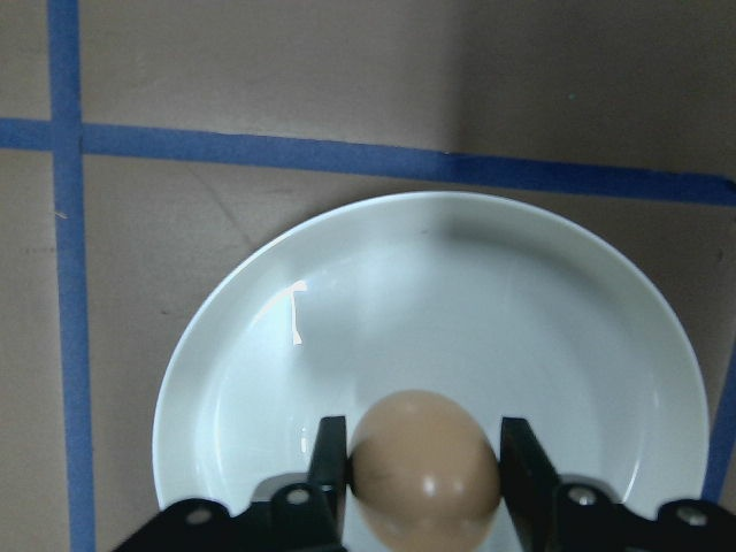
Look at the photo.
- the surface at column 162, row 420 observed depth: 6.8 in
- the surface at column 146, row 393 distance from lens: 7.4 in
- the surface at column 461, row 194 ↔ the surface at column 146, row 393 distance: 5.1 in
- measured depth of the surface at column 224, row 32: 6.5 in
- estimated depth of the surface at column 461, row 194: 6.3 in
